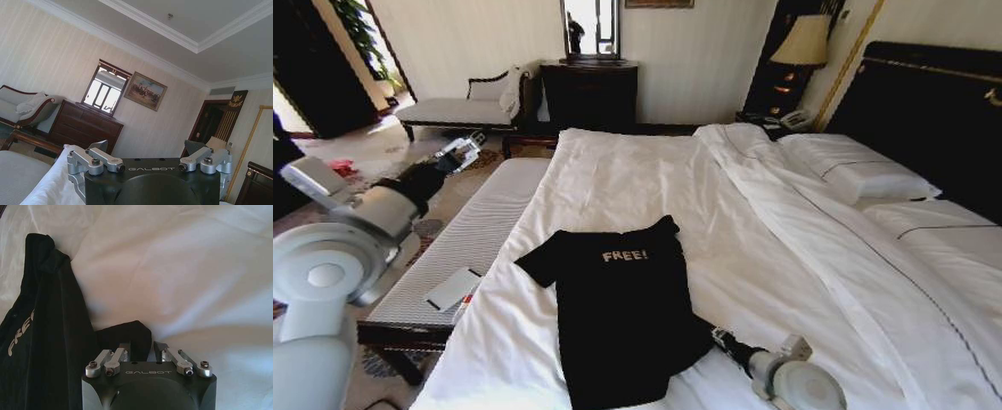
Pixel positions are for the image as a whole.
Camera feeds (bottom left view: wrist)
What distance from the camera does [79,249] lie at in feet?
1.287

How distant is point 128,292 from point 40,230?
0.524m

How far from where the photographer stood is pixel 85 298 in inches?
12.89

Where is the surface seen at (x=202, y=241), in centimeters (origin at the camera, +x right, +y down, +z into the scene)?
(8.8, -8.7, 21.6)

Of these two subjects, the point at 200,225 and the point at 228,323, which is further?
the point at 200,225

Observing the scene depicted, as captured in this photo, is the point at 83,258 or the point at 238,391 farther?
the point at 83,258

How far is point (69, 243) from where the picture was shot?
44.6 centimetres

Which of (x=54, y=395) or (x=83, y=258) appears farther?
(x=83, y=258)

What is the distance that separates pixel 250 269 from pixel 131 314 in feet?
0.520

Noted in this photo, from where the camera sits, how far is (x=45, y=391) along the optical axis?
0.314m

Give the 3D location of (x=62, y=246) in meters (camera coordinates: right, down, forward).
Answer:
(-0.206, -0.177, 0.472)

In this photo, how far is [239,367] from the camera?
0.533 ft

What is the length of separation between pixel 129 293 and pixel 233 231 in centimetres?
15.8

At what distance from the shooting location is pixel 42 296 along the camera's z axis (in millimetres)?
429

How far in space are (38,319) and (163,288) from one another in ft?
1.051

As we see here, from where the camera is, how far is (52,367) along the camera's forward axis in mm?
319

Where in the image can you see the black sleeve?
[127, 331]

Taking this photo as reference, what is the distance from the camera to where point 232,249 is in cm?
19.4
